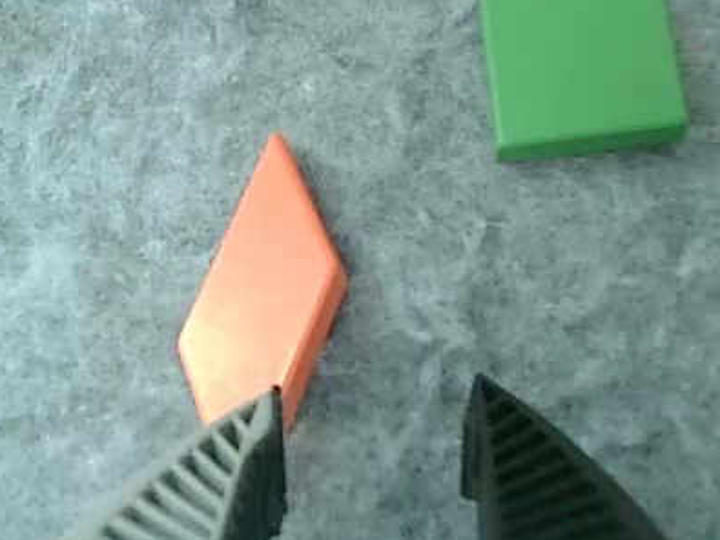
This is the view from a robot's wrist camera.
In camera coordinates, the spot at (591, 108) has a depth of 14.2 centimeters.
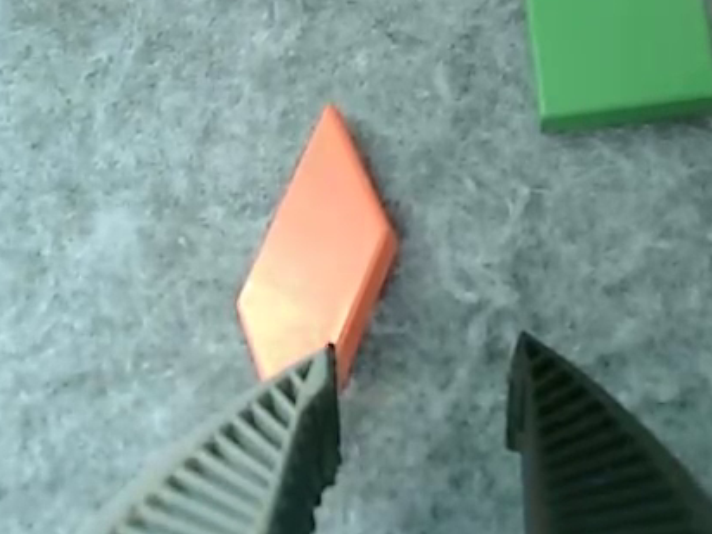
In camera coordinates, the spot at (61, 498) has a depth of 15.4 centimeters.
